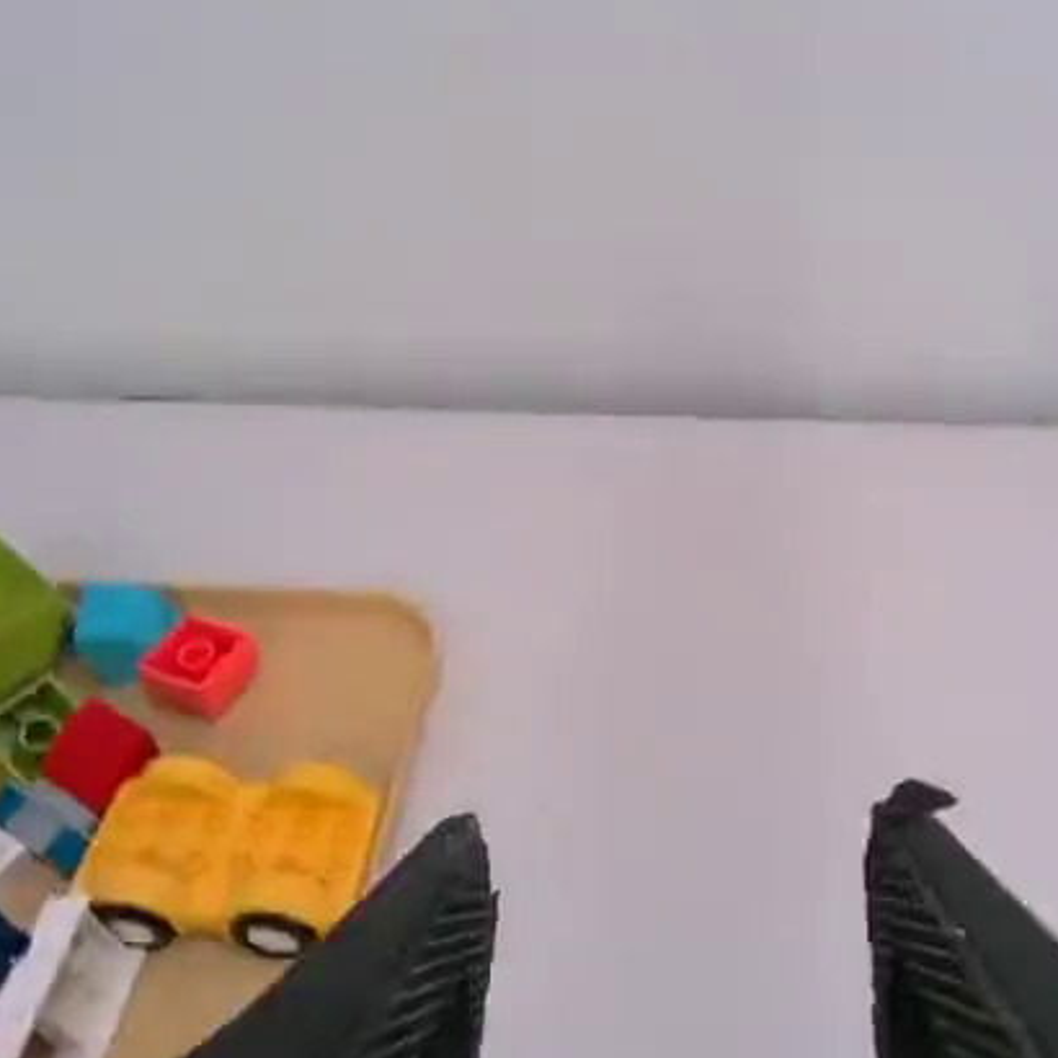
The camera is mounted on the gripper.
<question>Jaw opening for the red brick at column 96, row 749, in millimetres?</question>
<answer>The estimated width of the red brick at column 96, row 749 is 32 millimetres.</answer>
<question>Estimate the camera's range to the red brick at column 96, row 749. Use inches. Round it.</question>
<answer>The estimated depth of the red brick at column 96, row 749 from the camera is 15 inches.</answer>
